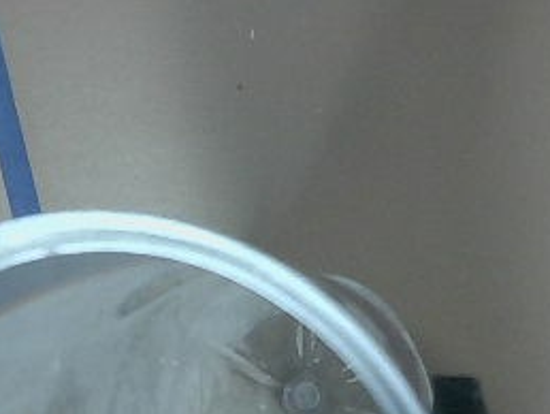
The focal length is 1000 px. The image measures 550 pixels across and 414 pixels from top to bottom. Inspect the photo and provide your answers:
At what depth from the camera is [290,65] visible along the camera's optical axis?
31.9 cm

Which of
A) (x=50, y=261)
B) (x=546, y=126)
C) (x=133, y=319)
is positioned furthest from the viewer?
(x=546, y=126)

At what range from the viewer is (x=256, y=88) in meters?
0.32

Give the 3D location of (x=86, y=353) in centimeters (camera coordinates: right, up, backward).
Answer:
(-3.5, -2.8, -19.3)

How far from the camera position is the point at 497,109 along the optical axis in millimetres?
315

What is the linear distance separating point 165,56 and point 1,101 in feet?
0.18

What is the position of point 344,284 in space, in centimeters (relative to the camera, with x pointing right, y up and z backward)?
(2.3, -2.5, -32.6)

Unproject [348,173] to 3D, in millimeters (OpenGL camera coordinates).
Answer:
(24, 11, -323)

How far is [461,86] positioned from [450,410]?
188 millimetres

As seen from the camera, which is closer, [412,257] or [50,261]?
[50,261]

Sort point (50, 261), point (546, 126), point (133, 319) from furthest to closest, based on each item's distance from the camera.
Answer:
1. point (546, 126)
2. point (133, 319)
3. point (50, 261)

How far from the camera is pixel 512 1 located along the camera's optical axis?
30.9 cm

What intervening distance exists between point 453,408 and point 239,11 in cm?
20.0

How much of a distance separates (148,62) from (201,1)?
1.03 inches

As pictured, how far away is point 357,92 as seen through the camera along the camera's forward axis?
31.9 cm

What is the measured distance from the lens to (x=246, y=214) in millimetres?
328

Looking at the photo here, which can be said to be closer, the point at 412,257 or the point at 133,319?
the point at 133,319

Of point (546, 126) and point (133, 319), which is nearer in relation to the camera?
point (133, 319)

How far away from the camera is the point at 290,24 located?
1.041ft

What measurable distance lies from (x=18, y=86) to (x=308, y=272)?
11.1 cm

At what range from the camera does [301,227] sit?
0.33m

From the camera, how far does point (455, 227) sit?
322 millimetres

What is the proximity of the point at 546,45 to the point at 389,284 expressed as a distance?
92 mm
